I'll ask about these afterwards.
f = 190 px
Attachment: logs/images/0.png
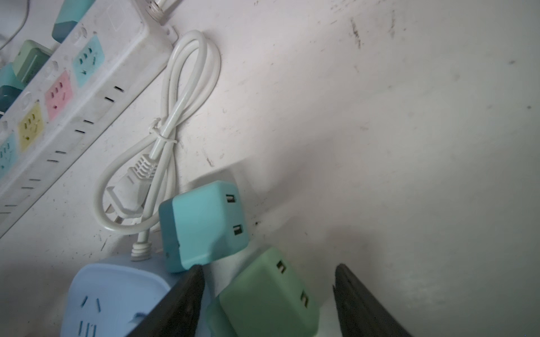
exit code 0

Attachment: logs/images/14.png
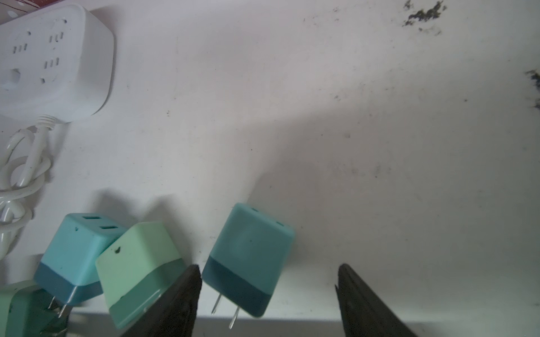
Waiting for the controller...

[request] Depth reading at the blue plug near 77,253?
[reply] The camera's distance to the blue plug near 77,253 comes out to 12.8 cm.
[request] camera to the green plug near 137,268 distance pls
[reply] Relative to the camera, the green plug near 137,268 sits at a depth of 11.5 cm.
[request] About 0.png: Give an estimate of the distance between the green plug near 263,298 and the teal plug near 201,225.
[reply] The green plug near 263,298 and the teal plug near 201,225 sit about 4.8 cm from each other.
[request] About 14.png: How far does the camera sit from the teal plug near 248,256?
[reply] From where the picture was taken, the teal plug near 248,256 is about 10.5 cm away.
